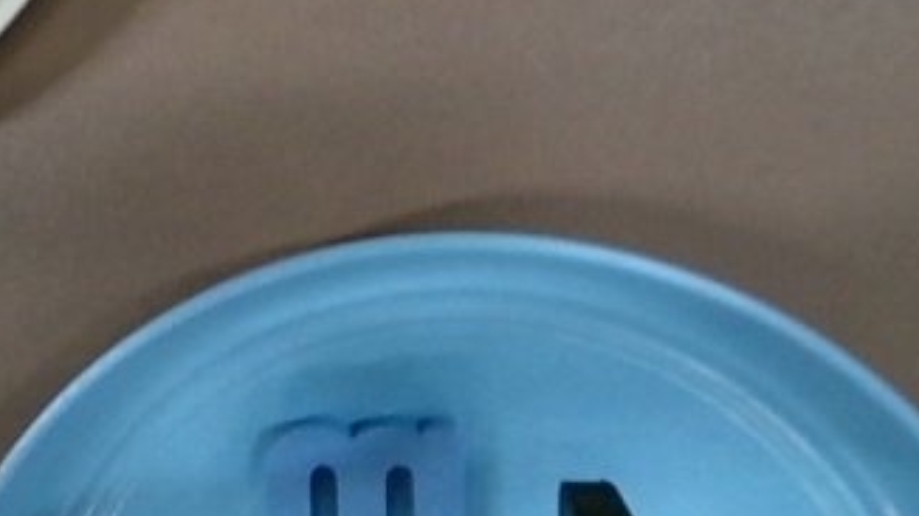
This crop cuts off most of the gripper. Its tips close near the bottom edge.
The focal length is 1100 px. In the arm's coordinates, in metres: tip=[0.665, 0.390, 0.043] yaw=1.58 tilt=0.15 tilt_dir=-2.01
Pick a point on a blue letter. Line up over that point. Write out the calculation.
Blue letter: at (370, 483)
Spot straight below the gripper: (281, 417)
Gap right in the picture ≈ 0.017 m
Gap up in the picture ≈ -0.011 m
Picture right, in the arm's axes = (cos(yaw), sin(yaw)) = (cos(1.58), sin(1.58)) = (-0.009, 1.000)
Picture up, in the arm's axes = (-sin(yaw), cos(yaw)) = (-1.000, -0.009)
Move = gap right × picture right + gap up × picture up = 0.017 × (-0.009, 1.000) + (-0.011) × (-1.000, -0.009) = (0.011, 0.017) m
New position = tip + move = (0.665, 0.390) + (0.011, 0.017) = (0.676, 0.407) m
Length of the move = √(0.011² + 0.017²) = 0.02025 m
Lined up to begin with (within 0.02 m)? 0.02025 ≥ 0.02, so no
